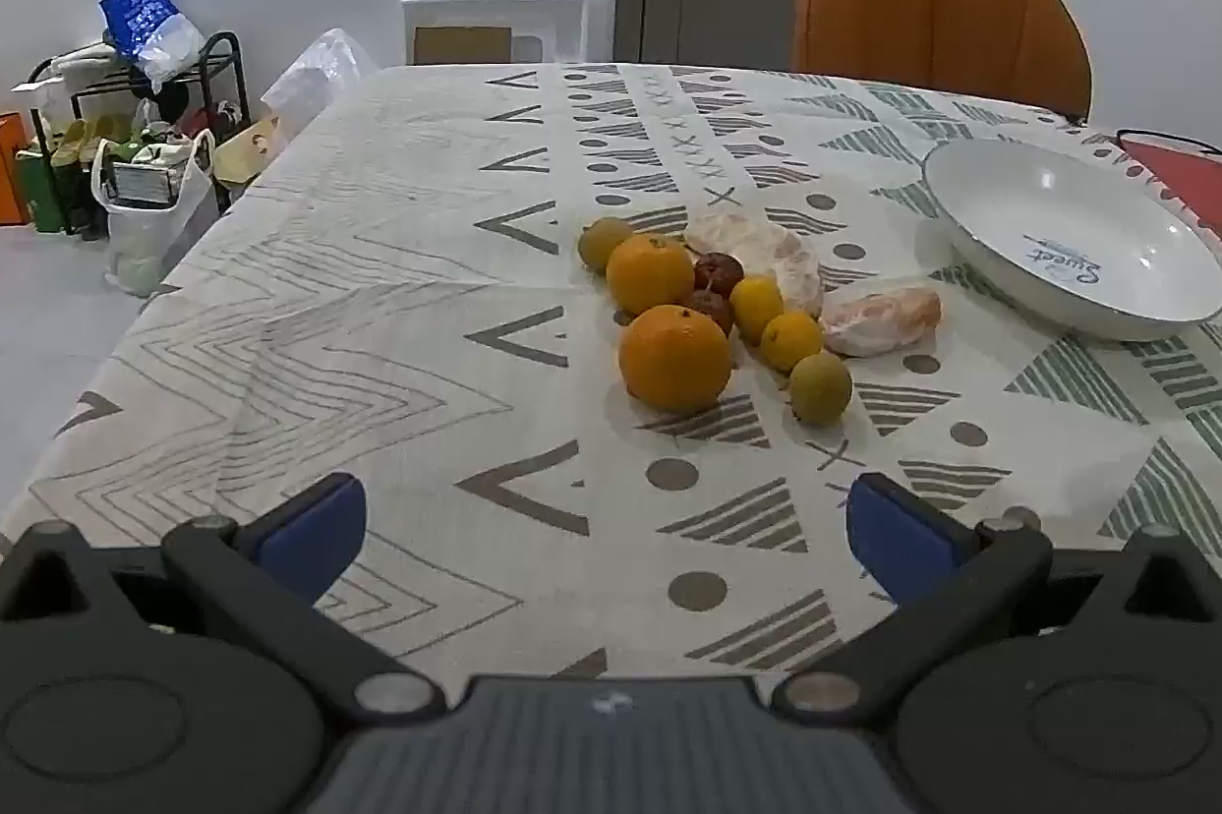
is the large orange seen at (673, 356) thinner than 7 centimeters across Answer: Yes
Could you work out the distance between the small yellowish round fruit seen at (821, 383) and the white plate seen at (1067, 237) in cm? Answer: Roughly 26.5 centimeters
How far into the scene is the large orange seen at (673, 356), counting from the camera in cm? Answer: Roughly 26.6 centimeters
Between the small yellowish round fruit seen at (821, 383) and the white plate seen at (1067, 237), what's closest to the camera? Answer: The small yellowish round fruit
